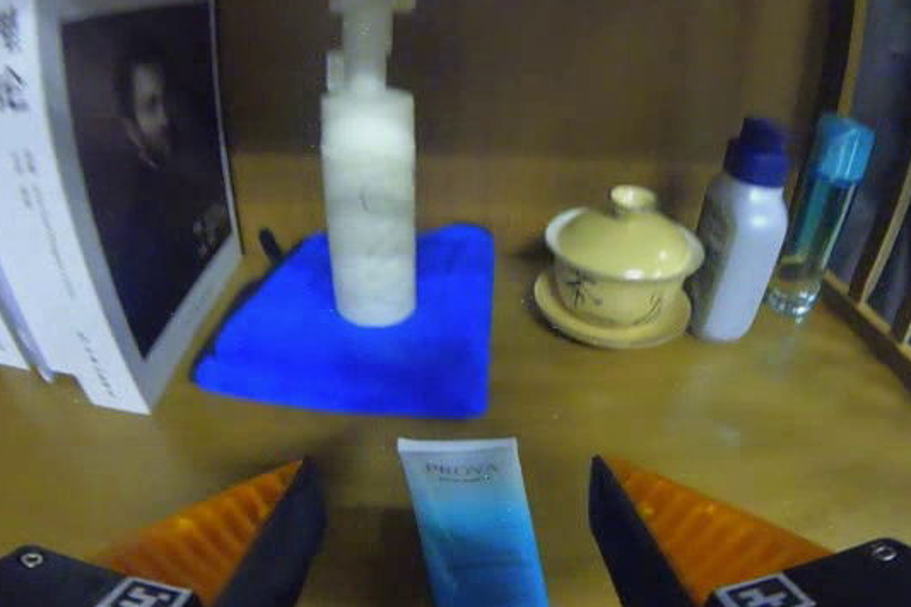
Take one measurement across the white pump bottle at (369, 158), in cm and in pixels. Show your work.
Actual size ~ 4.0 cm
Endpoints: (322, 158), (416, 158)
Apparent size = 416 - 322 = 94 px
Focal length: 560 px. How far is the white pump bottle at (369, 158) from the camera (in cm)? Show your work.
Distance from the camera = focal length * actual size / apparent size = 560 * 4.0 / 94 = 23.8 cm
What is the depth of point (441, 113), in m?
0.326
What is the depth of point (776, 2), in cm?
29.0
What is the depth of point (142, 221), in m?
0.220
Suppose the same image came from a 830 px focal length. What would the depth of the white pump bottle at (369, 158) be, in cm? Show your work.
Distance from the camera = focal length * actual size / apparent size = 830 * 4.0 / 94 = 35.3 cm
